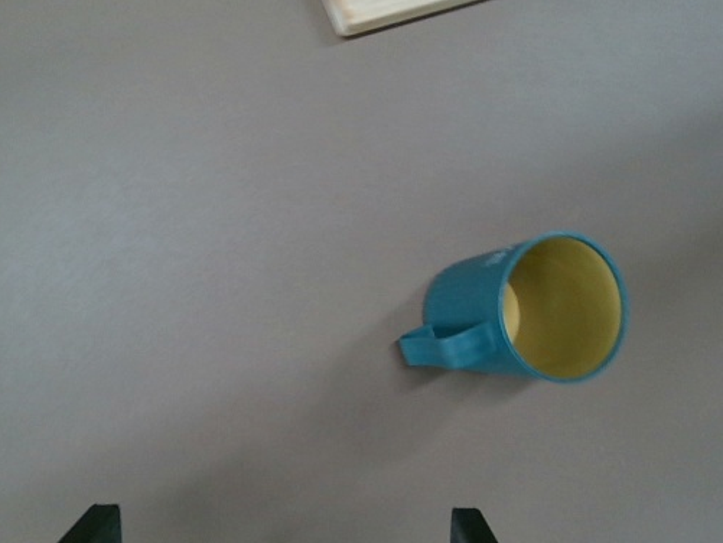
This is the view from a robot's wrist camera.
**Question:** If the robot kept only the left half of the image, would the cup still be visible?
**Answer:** no

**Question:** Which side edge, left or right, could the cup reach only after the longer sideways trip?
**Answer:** left

